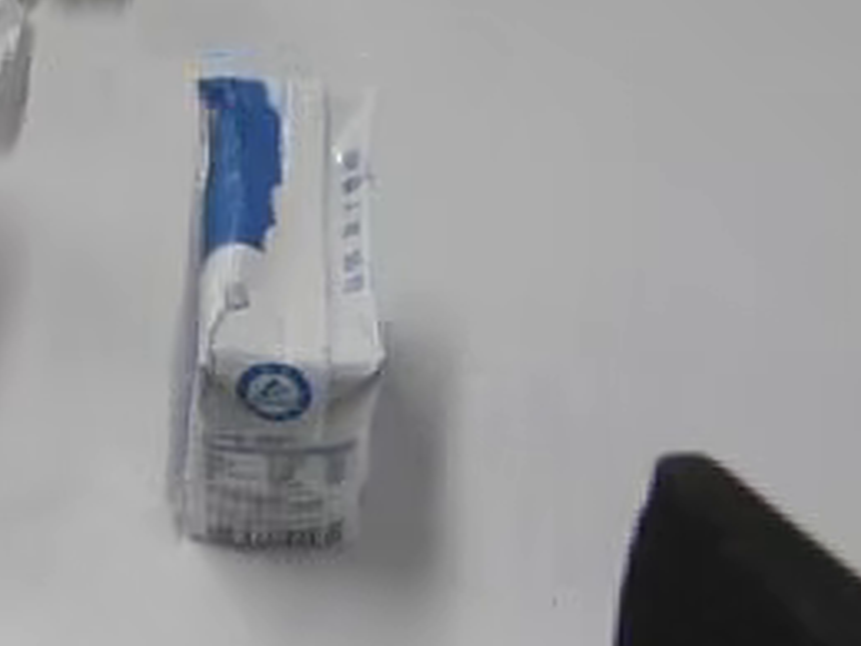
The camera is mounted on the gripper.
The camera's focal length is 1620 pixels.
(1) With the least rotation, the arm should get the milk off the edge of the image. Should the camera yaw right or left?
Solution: right
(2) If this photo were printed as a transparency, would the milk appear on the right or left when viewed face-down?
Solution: right
